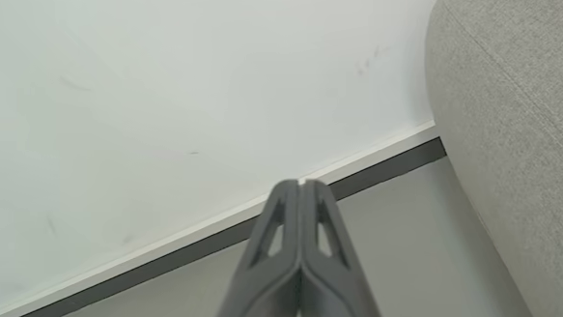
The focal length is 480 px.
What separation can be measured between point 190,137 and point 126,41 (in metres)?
0.16

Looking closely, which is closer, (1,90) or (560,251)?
(560,251)

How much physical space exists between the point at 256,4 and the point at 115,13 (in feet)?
0.56

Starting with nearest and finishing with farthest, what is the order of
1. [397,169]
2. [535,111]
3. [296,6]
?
[535,111]
[296,6]
[397,169]

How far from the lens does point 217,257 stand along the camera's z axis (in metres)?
0.82

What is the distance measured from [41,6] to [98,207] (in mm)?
323

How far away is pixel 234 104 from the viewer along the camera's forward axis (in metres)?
0.66

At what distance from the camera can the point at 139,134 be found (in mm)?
688

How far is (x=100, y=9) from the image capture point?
22.74 inches

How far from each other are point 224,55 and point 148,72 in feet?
0.34

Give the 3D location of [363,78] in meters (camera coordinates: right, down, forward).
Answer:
(0.112, -0.110, 0.647)

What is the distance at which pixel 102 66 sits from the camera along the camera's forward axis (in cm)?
62.2

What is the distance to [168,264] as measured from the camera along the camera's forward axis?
2.772 feet

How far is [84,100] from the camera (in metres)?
0.65

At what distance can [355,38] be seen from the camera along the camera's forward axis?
2.002 ft

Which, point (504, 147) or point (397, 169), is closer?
point (504, 147)

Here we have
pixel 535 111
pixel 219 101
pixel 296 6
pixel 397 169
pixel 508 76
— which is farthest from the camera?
pixel 397 169

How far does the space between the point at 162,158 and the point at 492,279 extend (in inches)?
19.05

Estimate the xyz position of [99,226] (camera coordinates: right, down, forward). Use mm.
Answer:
(-300, 112, 788)

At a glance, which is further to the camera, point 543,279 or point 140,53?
point 140,53

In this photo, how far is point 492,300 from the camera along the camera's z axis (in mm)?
536

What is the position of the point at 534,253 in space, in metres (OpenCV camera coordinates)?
(0.152, 0.057, 0.274)

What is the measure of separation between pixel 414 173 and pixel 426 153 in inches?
1.59
